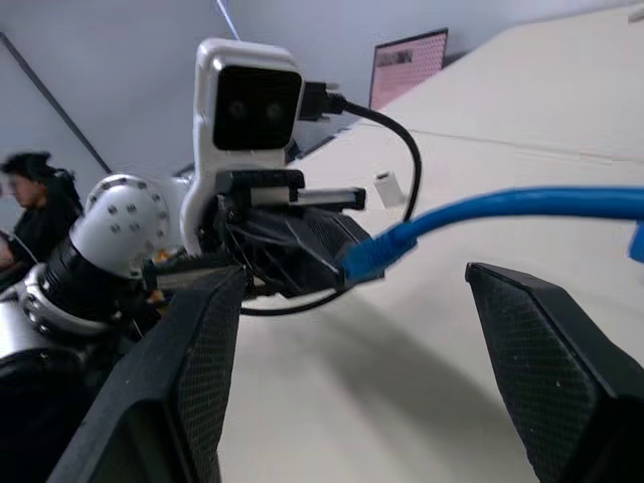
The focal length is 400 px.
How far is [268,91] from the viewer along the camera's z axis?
17.5 centimetres

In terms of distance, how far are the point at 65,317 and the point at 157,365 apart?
0.859ft

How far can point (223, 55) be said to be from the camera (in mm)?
163

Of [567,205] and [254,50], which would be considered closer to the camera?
[567,205]

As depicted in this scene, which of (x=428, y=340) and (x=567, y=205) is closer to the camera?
(x=567, y=205)

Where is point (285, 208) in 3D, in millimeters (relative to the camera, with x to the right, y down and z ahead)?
(-15, -15, 185)

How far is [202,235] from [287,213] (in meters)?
0.053

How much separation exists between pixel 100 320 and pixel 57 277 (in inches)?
1.67

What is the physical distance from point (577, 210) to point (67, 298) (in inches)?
11.81

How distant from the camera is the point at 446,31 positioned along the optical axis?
889mm

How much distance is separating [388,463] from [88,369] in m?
0.222

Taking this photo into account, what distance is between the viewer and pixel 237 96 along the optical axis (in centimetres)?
17.2

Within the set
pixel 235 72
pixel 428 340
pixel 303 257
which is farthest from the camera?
pixel 428 340

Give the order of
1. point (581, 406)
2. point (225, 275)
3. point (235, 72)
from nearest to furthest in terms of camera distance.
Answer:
point (581, 406) < point (225, 275) < point (235, 72)

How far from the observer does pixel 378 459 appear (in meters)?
0.212

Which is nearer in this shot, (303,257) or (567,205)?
(567,205)

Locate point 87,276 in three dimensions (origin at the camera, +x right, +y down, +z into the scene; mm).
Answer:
(-155, 23, 266)

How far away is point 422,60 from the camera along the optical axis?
97.9 cm

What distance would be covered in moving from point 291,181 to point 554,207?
0.132m

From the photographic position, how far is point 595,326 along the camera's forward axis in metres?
0.066

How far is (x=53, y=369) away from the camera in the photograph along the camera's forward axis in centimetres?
26.5

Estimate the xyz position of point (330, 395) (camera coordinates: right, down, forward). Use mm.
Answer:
(9, 101, 260)

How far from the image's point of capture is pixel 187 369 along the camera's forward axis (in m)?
0.061
